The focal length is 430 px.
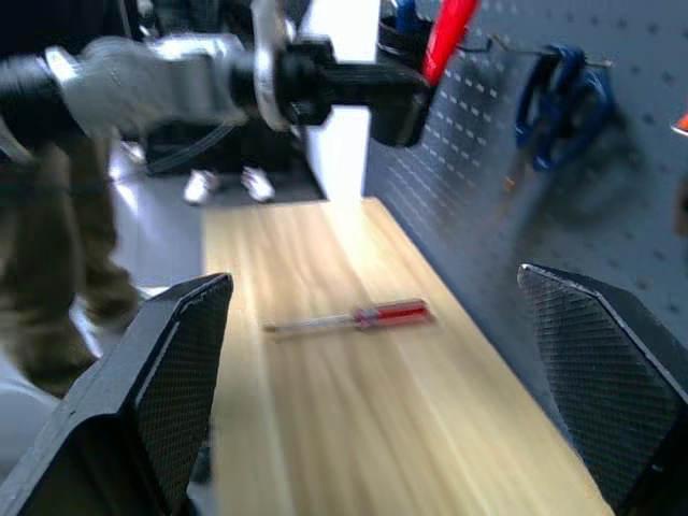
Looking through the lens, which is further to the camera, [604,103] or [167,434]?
[604,103]

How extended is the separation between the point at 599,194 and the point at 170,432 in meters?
0.335

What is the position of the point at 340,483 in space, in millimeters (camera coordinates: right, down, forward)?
(1, 172, 315)

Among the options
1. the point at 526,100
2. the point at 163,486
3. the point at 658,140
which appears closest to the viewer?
the point at 163,486

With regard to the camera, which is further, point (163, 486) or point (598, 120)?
point (598, 120)

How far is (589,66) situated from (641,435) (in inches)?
12.72

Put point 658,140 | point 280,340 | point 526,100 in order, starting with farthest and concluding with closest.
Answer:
point 280,340
point 526,100
point 658,140

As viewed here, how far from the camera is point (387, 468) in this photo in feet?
1.070

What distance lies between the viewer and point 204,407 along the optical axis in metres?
0.083

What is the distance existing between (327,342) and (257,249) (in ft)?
0.648

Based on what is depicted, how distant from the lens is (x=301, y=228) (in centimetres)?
62.5

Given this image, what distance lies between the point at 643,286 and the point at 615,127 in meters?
0.112

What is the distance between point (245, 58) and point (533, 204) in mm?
270

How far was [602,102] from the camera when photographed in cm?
27.6

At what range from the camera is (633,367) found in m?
0.066

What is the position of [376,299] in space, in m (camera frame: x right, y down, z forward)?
(0.045, 0.051, 0.496)

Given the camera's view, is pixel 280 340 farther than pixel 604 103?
Yes

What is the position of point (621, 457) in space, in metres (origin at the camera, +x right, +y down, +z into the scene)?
(0.047, 0.033, 0.069)

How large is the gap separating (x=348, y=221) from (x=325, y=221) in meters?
0.036

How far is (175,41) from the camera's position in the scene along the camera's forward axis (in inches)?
12.36

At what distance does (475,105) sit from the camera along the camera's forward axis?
0.432 metres

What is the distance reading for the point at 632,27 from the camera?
0.271 meters

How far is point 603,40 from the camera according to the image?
0.958 feet
